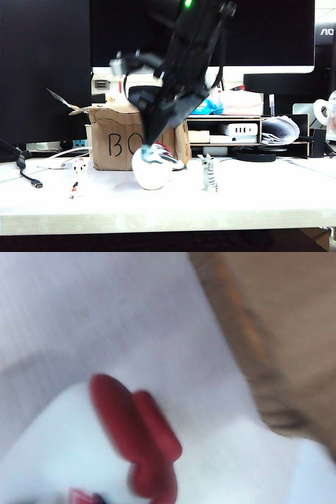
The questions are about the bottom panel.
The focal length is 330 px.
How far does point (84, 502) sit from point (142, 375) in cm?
9.5

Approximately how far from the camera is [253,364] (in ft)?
0.629

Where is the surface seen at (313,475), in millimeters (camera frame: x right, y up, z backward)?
(97, -66, -226)

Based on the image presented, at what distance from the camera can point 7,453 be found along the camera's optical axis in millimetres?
165

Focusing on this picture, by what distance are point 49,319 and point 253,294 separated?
0.134m

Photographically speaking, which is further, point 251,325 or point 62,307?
point 62,307

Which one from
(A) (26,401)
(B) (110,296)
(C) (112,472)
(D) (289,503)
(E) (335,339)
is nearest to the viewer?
(E) (335,339)

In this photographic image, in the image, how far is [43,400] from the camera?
0.572 feet

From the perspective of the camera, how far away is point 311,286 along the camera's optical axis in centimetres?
7.6

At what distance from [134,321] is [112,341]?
1.8 cm

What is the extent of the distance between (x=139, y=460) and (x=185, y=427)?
8.5 cm

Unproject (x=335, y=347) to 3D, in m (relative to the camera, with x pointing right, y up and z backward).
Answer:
(0.037, 0.007, -0.075)

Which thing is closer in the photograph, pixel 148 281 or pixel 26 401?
pixel 26 401

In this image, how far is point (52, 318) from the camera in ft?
0.595

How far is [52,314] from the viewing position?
18.2 centimetres

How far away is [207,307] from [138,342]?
0.170 ft

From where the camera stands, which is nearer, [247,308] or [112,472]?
[247,308]

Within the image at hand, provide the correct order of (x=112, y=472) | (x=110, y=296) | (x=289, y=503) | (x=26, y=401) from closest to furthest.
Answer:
(x=112, y=472), (x=26, y=401), (x=110, y=296), (x=289, y=503)

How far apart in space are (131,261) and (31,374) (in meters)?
0.088

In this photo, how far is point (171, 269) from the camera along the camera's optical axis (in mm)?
209

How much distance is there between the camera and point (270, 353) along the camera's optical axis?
0.078 meters

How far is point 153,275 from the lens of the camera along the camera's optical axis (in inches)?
8.05

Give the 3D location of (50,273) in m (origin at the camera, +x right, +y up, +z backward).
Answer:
(-0.064, 0.057, -0.184)
